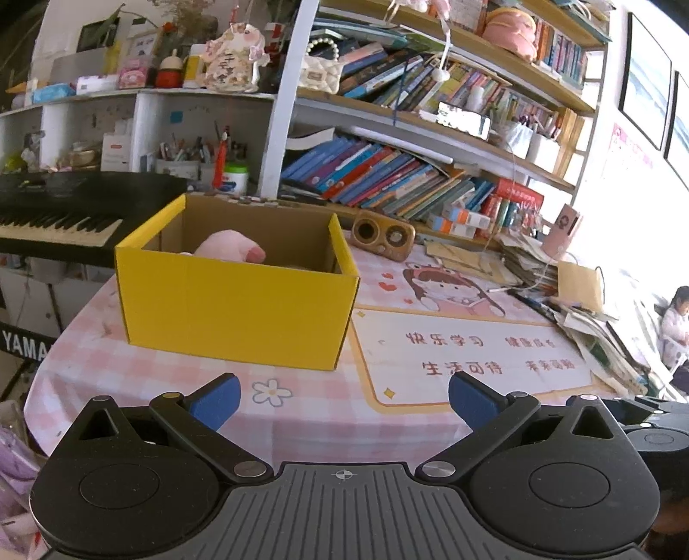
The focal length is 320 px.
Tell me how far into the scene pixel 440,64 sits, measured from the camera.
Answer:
23.9 inches
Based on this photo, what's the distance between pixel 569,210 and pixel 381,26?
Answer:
27.7 inches
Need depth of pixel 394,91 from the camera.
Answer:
28.6 inches
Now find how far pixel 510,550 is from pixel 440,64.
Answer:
33.8 inches
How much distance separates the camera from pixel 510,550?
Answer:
1.4 inches
